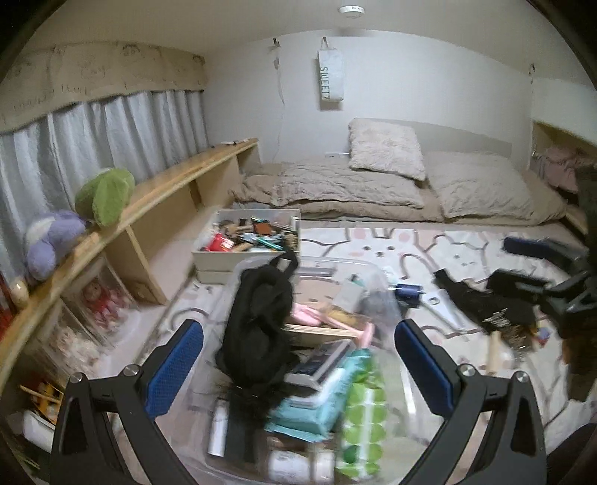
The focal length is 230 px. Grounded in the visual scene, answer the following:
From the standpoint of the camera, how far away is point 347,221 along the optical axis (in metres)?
0.917

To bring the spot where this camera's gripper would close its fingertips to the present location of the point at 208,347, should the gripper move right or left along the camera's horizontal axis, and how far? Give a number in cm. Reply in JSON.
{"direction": "left", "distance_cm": 11.6}

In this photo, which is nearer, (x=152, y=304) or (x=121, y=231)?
(x=121, y=231)

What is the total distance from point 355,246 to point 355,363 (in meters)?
0.557

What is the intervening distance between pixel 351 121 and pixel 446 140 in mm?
596

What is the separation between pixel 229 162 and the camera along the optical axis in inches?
38.65

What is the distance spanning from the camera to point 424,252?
2.308 ft

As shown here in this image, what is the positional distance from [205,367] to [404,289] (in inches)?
19.23

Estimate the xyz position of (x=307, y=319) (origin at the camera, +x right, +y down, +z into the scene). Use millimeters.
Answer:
(19, 103, 357)

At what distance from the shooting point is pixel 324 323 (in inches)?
14.66

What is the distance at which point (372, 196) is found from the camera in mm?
909

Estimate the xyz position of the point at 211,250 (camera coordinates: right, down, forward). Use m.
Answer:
(-0.242, -0.014, 0.626)

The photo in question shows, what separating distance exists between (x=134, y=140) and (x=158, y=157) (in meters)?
0.166

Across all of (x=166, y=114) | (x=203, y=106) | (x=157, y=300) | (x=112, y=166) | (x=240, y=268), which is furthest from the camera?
(x=203, y=106)

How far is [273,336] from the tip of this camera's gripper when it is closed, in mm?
188

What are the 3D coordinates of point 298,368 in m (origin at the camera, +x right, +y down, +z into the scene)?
(0.004, 0.157, 0.290)

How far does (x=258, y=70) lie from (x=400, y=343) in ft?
4.654

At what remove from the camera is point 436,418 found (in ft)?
0.936

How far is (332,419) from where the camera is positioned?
20.7 cm

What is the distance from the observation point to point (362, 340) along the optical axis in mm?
329

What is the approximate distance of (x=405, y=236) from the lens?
0.788 meters

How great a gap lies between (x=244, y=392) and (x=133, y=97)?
1.071m

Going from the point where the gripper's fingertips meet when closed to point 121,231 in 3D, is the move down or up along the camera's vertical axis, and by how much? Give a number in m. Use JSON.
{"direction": "up", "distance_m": 0.090}

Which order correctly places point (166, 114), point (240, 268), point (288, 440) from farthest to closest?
1. point (166, 114)
2. point (240, 268)
3. point (288, 440)

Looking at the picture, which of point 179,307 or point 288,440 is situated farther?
point 179,307

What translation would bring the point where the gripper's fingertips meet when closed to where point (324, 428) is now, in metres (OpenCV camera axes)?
(0.031, 0.150, 0.062)

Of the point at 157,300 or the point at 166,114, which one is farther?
the point at 166,114
